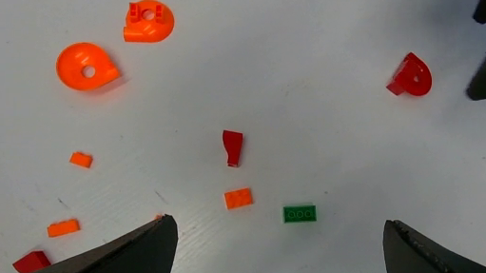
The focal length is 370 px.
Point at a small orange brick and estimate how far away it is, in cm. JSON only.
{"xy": [61, 228], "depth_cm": 33.4}
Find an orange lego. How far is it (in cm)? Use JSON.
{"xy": [149, 19], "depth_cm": 37.4}
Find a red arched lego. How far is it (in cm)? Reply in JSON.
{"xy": [412, 78], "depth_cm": 39.7}
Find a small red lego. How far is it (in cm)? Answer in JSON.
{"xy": [232, 140], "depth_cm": 35.8}
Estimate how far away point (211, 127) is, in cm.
37.1
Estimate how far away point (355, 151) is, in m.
0.39
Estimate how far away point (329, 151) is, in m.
0.39
